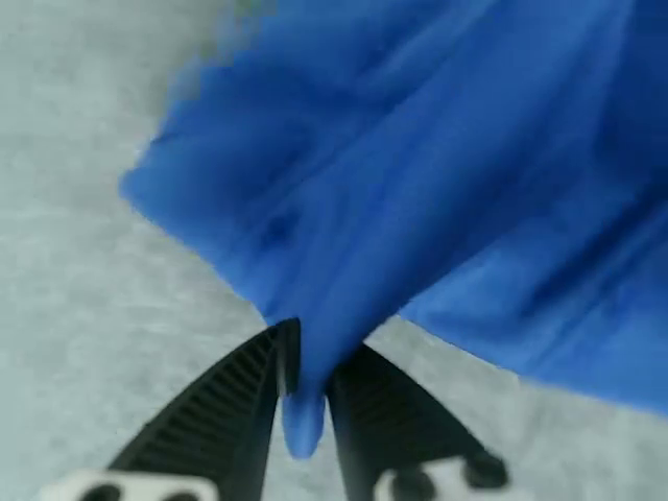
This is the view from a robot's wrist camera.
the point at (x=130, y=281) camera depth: 226 millimeters
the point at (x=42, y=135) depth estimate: 216 millimeters
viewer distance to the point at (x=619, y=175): 154 millimeters
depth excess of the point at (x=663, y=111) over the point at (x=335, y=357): 24 millimeters
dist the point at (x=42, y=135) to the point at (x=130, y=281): 77 millimeters
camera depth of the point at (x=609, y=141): 153 millimeters
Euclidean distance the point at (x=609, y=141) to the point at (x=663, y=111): 18 millimeters
